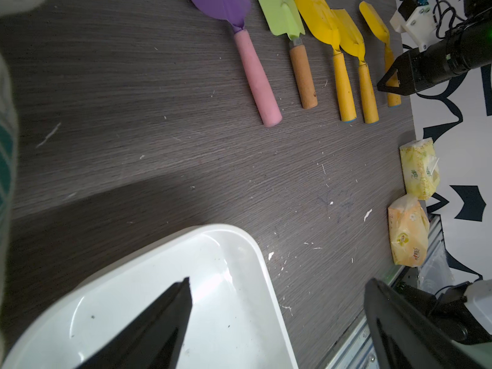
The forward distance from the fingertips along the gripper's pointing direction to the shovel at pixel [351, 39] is 36.8 cm.
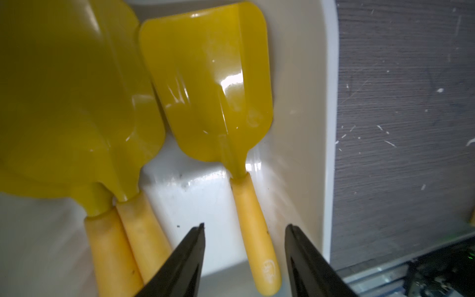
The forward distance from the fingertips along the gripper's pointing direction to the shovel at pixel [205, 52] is 3.9 cm.
